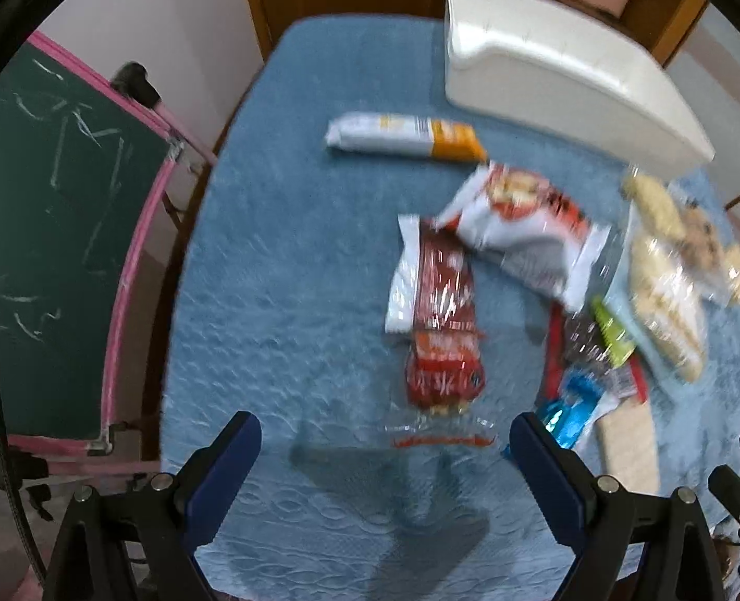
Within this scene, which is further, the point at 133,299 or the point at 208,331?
the point at 133,299

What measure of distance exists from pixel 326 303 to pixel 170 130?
0.46 m

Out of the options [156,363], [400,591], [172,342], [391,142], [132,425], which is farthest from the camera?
[156,363]

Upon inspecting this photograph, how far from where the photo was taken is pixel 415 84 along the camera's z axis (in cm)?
26.8

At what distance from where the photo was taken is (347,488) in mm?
169

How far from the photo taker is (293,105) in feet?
0.85

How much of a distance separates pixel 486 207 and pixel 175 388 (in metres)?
0.23

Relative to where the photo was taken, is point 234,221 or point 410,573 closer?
point 410,573

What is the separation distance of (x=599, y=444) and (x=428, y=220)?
0.20 m

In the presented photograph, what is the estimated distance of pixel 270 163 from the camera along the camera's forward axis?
237 millimetres

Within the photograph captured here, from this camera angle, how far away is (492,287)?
20.3 centimetres

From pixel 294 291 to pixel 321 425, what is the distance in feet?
0.28

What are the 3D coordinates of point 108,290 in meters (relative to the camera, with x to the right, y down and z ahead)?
(-0.367, -0.023, 0.340)

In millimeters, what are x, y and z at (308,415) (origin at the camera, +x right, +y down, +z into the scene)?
(-37, 69, 182)

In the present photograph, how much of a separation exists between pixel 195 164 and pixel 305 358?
1.06 m

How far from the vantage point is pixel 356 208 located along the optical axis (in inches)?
8.73

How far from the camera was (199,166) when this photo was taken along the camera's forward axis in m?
0.95

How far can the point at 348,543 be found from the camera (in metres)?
0.16

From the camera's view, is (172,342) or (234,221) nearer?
(172,342)

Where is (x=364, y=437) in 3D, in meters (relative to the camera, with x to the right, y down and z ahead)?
(-0.004, 0.081, 0.178)

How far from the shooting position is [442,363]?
0.17 m

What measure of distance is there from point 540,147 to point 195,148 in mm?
530

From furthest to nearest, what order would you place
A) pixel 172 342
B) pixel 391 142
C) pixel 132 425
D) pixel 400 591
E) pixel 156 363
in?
pixel 156 363, pixel 132 425, pixel 391 142, pixel 172 342, pixel 400 591
